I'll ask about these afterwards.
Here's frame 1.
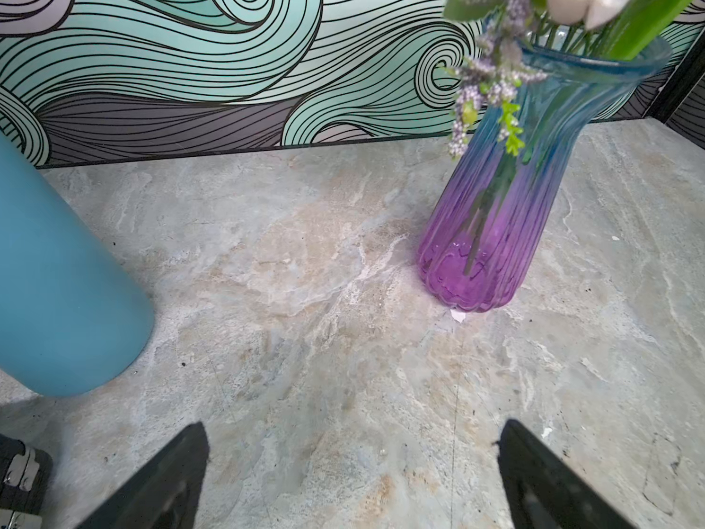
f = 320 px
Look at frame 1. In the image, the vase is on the right.
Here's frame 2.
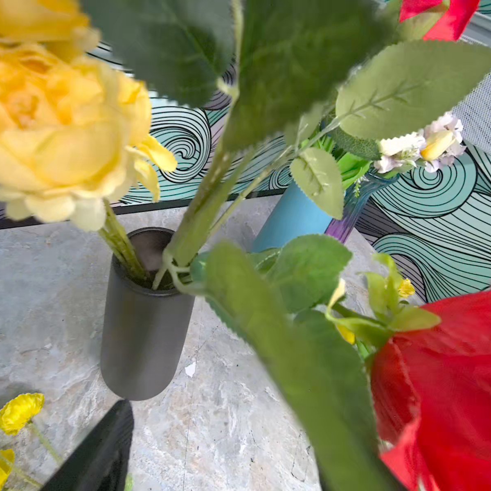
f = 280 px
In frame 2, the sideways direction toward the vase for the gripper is left.
